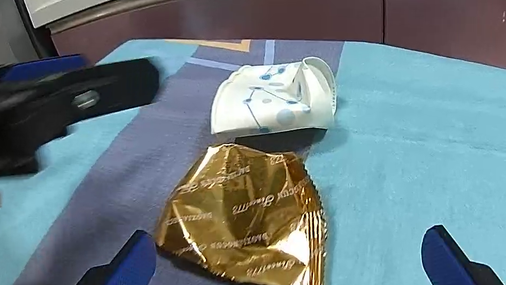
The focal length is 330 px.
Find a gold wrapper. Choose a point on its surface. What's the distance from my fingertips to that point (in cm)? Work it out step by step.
Where the fingertips would meet: at (288, 232), depth ≈ 12.9 cm
Gold wrapper: at (244, 214), depth ≈ 15.3 cm
Forward = object depth - fingertip depth = 15.3 - 12.9 = 2.4 cm
Right of the fingertips ≈ -2.1 cm
Down from the fingertips ≈ -0.2 cm
Distance = √(forward² + right² + down²) = √(2.4² + (-2.1)² + (-0.2)²) = 3.2 cm
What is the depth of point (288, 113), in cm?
18.3
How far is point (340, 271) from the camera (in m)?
0.142
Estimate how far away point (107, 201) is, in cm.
19.4
